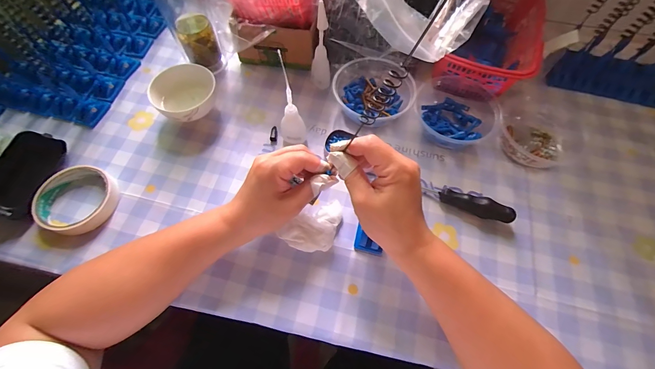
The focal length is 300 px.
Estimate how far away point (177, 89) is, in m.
0.397
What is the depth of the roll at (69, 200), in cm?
36.9
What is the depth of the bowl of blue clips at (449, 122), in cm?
42.4
